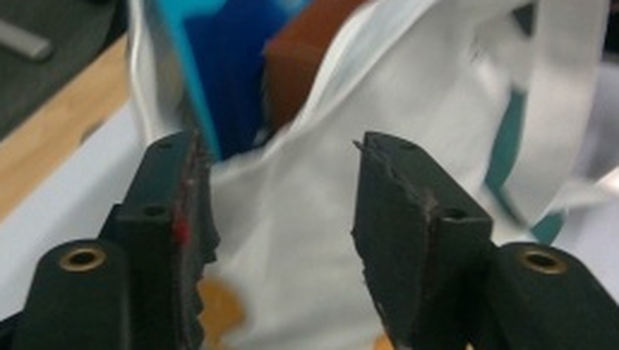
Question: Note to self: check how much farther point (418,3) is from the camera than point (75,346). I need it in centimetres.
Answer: 12.3

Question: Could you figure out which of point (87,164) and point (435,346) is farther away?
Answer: point (87,164)

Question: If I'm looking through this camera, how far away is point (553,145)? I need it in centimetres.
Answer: 24.6

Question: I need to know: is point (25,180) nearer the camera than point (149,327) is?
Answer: no

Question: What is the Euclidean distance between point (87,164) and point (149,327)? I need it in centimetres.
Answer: 36.0

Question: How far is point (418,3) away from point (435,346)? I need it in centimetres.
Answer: 12.5

